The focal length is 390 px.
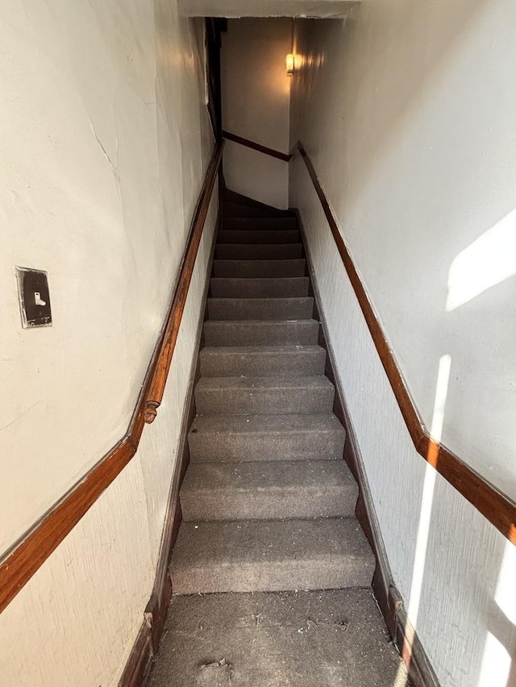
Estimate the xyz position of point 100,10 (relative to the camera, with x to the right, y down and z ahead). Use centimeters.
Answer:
(-39, -84, 98)

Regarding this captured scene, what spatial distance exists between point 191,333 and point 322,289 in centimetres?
92

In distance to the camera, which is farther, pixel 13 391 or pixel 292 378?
pixel 292 378

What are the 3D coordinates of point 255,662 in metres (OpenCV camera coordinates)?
(-0.01, 1.05, 1.29)

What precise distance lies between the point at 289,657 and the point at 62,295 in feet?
4.44

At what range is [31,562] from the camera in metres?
0.68

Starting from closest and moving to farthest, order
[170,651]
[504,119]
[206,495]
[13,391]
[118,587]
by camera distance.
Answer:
1. [13,391]
2. [504,119]
3. [118,587]
4. [170,651]
5. [206,495]

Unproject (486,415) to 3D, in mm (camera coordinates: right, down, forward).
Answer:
(519, 163, 886)

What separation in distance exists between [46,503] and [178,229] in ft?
4.44

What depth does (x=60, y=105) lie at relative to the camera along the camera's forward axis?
774mm

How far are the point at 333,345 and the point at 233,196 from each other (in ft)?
9.02

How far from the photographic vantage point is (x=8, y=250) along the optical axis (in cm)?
62

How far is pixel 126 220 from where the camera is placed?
114cm

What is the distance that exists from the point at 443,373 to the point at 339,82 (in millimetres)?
1911

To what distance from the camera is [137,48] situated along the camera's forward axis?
1235mm

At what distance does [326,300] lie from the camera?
242 centimetres

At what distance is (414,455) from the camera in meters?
1.24

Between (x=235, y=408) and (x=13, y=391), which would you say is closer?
(x=13, y=391)

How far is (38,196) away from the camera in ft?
2.30

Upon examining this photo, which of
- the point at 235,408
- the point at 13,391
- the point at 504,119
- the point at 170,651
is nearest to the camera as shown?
the point at 13,391

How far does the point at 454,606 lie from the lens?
1.02 m

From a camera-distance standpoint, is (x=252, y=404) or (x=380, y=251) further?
(x=252, y=404)

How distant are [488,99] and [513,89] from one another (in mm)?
79
